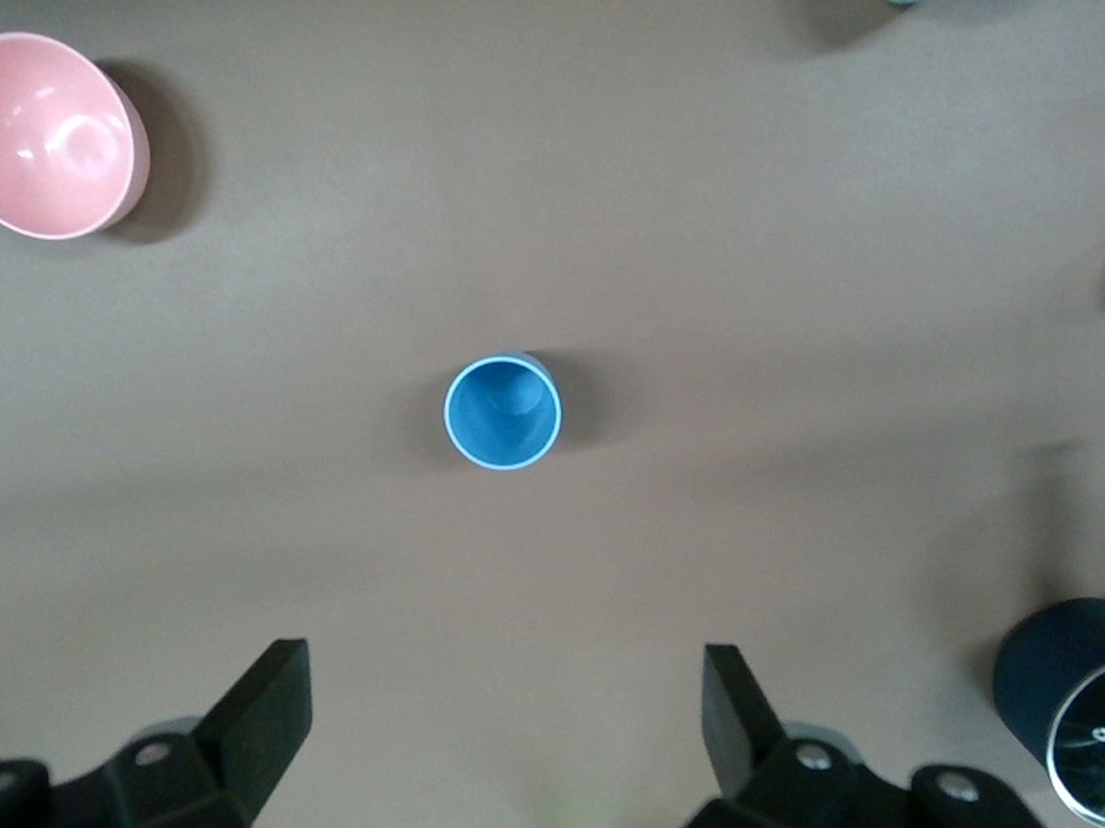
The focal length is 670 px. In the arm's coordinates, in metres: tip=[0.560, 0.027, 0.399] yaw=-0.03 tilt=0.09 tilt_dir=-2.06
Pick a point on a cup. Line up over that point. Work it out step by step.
Cup: pixel (505, 414)
Going straight down, the gripper lands at: (554, 415)
Offset right in the picture ≈ -0.045 m
Offset up in the picture ≈ -0.016 m
Picture right, in the arm's axes = (cos(yaw), sin(yaw)) = (cos(-0.03), sin(-0.03)) = (1.000, -0.030)
Picture up, in the arm's axes = (-sin(yaw), cos(yaw)) = (0.030, 1.000)
Move = offset right × picture right + offset up × picture up = -0.045 × (1.000, -0.030) + (-0.016) × (0.030, 1.000) = (-0.045, -0.015) m
Target = tip + move = (0.560, 0.027) + (-0.045, -0.015) = (0.515, 0.012) m
Distance to move = √((-0.045)² + (-0.015)²) = 0.047 m
Lined up before moving (within 0.02 m)? 0.047 ≥ 0.02, so no
